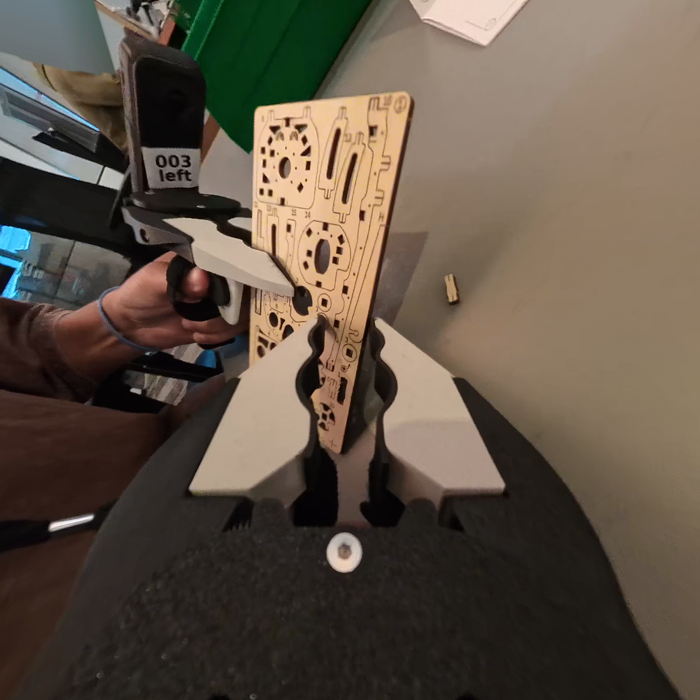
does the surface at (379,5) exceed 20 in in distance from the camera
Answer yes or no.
no

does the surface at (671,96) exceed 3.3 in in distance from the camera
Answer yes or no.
yes

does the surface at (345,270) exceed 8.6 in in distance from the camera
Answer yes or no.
no

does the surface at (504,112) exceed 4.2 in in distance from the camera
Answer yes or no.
yes

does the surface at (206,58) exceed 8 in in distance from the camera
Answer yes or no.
yes

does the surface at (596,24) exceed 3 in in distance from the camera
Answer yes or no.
yes

